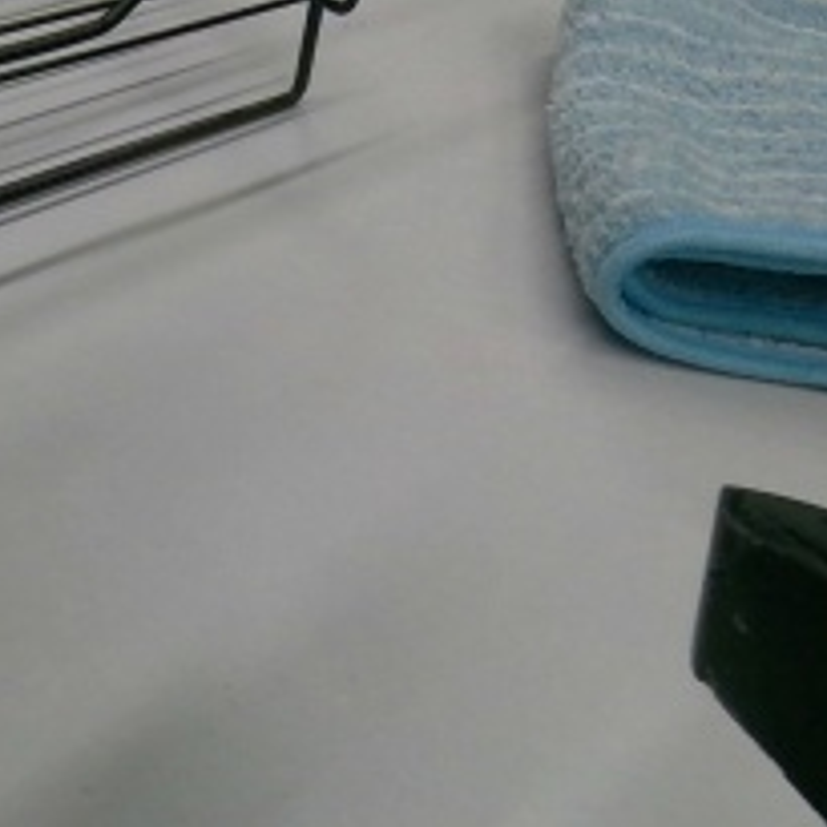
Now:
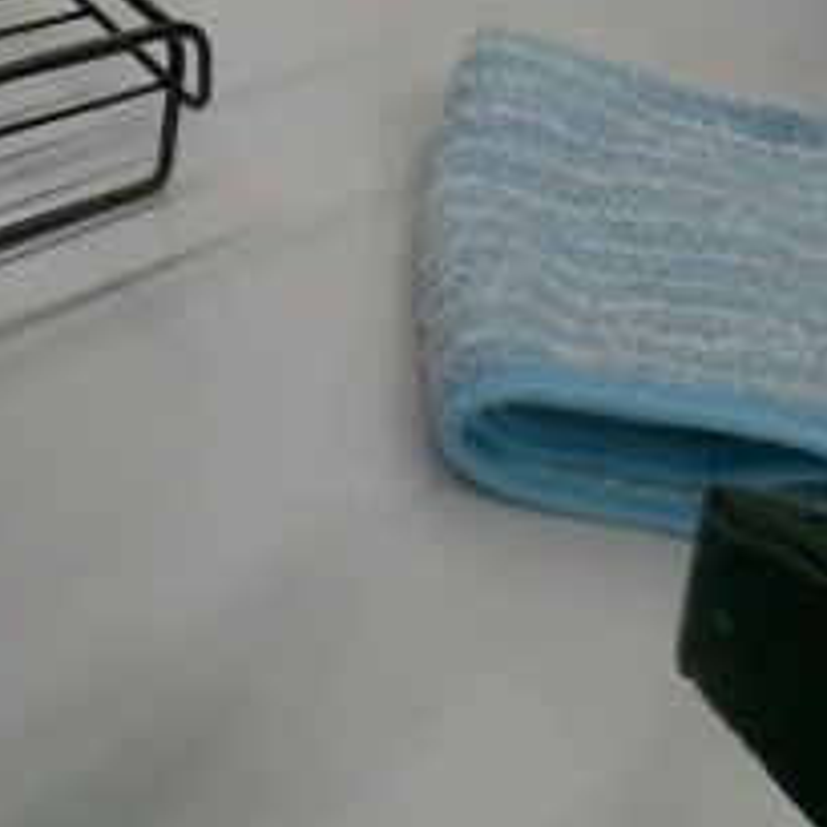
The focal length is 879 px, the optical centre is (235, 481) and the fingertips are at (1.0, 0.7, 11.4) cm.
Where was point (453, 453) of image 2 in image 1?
[609, 312]
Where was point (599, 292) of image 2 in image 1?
[734, 167]
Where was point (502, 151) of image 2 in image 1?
[626, 52]
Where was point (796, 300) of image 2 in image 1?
out of view
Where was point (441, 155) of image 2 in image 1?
[564, 61]
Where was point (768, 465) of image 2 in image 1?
out of view
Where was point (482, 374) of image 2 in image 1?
[640, 228]
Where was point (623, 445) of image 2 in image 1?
[769, 306]
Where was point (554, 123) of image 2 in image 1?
[673, 26]
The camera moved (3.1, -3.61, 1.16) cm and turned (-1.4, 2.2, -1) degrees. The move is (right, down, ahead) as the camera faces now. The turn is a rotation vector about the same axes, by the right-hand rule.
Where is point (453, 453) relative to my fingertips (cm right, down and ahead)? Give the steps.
Same point in image 1: (609, 312)
Lens distortion: small
Without the rotation = (609, 312) rotated by (1.4, -2.2, 1) degrees = (574, 299)
Shift in y = 299 - 453 = -154 px
Pixels from centre = 299 - 481 = -182 px
Depth = (focal length * move down - pixels from centre * move ahead) / shift = (879 * (-3.61) - (-182) * 1.16) / (-154) = (-3173.19 - (-211.12)) / (-154) = -2962.07 / (-154) = 19.2 cm
Right of the camera = (x - centre x) * depth / focal length = (453 - 235) * 19.2 / 879 = 4.8 cm
Down from the camera = (y - centre y) * depth / focal length = (453 - 481) * 19.2 / 879 = -0.6 cm
Offset = (right, down, depth) - fingertips = (4.8, -0.6, 19.2) - (1.0, 0.7, 11.4) = (3.8, -1.3, 7.8) cm
Between the fingers? no
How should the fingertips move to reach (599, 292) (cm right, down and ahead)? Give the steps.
Same point in image 1: (734, 167)
Lens distortion: small
Without the rotation = (734, 167) rotated by (1.4, -2.2, 1) degrees = (700, 158)
Shift in y = 158 - 292 = -134 px
Pixels from centre = 158 - 481 = -323 px
Depth = (focal length * move down - pixels from centre * move ahead) / shift = (879 * (-3.61) - (-323) * 1.16) / (-134) = (-3173.19 - (-374.68)) / (-134) = -2798.51 / (-134) = 20.9 cm
Right of the camera = (x - centre x) * depth / focal length = (599 - 235) * 20.9 / 879 = 8.7 cm
Down from the camera = (y - centre y) * depth / focal length = (292 - 481) * 20.9 / 879 = -4.5 cm
Offset = (right, down, depth) - fingertips = (8.7, -4.5, 20.9) - (1.0, 0.7, 11.4) = (7.7, -5.2, 9.5) cm
Between the fingers? no
